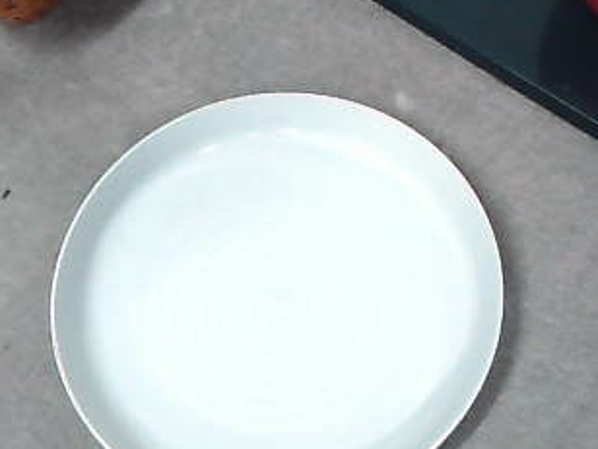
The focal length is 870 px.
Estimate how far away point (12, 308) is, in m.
0.395
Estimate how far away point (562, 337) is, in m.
0.352
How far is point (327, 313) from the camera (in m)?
0.367
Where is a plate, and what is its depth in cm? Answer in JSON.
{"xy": [278, 292], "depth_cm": 37.4}
